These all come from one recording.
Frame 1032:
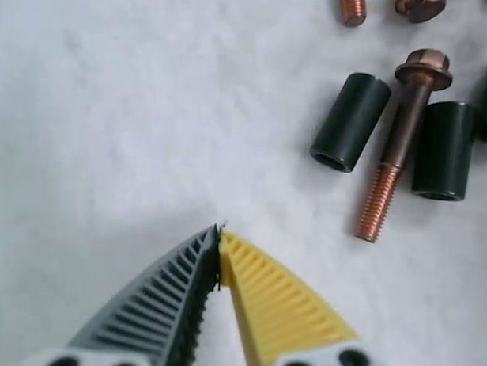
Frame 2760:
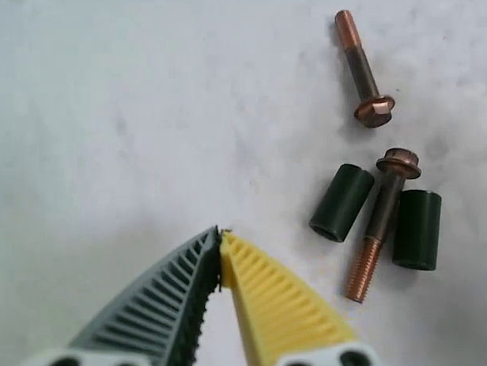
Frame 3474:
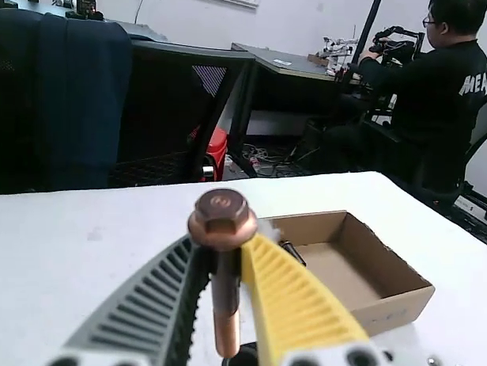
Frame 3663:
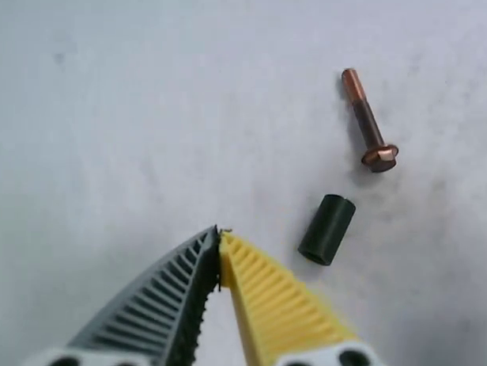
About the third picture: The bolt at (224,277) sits 11 cm from the camera.
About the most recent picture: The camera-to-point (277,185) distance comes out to 21 cm.
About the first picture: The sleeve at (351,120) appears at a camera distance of 13 cm.
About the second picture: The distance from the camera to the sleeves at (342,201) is 16 cm.
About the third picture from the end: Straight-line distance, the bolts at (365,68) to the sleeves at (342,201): 8 cm.
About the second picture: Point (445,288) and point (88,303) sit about 16 cm from each other.
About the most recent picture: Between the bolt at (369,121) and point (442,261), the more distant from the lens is the bolt at (369,121).
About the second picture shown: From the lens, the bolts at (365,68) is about 19 cm away.
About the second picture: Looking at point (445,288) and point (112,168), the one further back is point (112,168).
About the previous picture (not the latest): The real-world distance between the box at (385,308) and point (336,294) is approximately 8 cm.
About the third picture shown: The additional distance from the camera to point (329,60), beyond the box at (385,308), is 194 cm.
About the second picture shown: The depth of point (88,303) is 17 cm.
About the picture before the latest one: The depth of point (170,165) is 73 cm.
